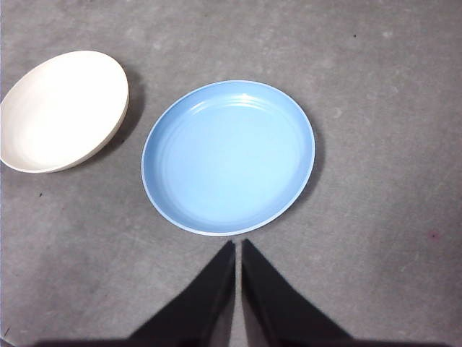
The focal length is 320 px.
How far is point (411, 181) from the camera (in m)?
0.344
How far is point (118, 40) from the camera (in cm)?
52.8
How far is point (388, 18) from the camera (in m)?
0.447
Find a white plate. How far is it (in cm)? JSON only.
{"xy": [62, 110], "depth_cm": 45.5}
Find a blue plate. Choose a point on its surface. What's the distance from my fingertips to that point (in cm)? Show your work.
Where the fingertips would meet: pixel (239, 250), depth ≈ 12.3 cm
Blue plate: pixel (228, 157), depth ≈ 39.1 cm
Forward = object depth − fingertip depth = 39.1 − 12.3 = 26.8 cm
Right of the fingertips ≈ -1.1 cm
Down from the fingertips ≈ -4.8 cm
Distance = √(forward² + right² + down²) = √(26.8² + (-1.1)² + (-4.8)²) = 27.2 cm
